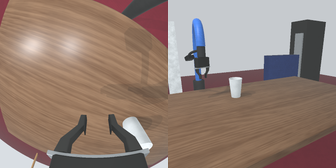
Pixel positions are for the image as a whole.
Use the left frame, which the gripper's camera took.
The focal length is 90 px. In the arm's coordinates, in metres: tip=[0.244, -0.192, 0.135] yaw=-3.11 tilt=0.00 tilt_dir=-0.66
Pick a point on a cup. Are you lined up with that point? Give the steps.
Cup: pixel (137, 132)
Going straight down, the gripper lands at: (97, 84)
Error right in the image ≈ 0.106 m
Error up in the image ≈ -0.111 m
Image right, in the arm's axes = (cos(yaw), sin(yaw)) = (cos(-3.11), sin(-3.11)) = (-1.000, -0.032)
Image up, in the arm's axes = (-sin(yaw), cos(yaw)) = (0.032, -1.000)
Move = error right × image right + error up × image up = 0.106 × (-1.000, -0.032) + (-0.111) × (0.032, -1.000) = (-0.110, 0.108) m
Target = tip + move = (0.244, -0.192) + (-0.110, 0.108) = (0.134, -0.084) m
Distance to move = √((-0.110)² + 0.108²) = 0.154 m
Lined up (within 0.02 m)? 0.154 ≥ 0.02, so no
